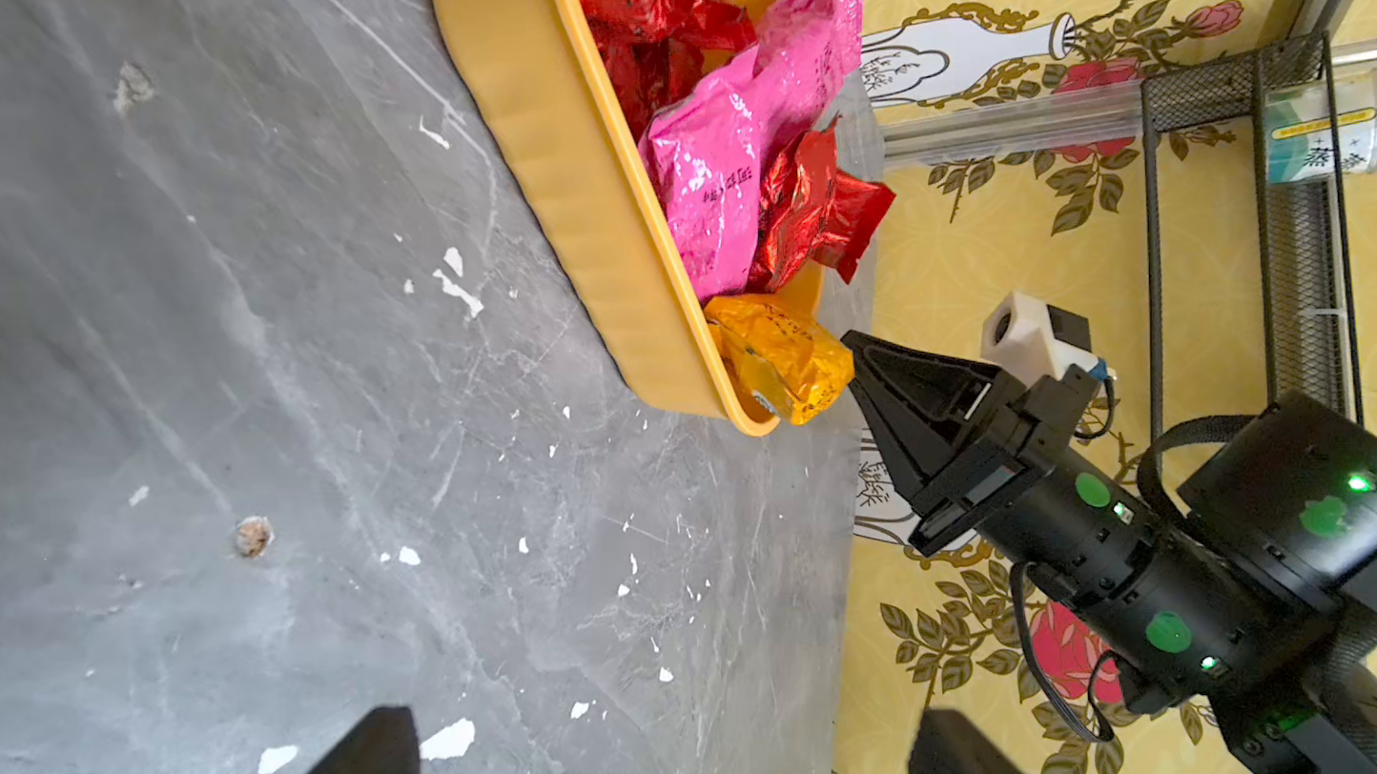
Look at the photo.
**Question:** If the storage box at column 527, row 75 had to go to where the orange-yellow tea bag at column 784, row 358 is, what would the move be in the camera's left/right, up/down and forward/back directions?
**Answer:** 0.094 m right, then 0.081 m down, then 0.064 m forward

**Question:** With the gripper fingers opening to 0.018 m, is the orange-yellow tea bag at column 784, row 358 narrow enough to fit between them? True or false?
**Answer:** false

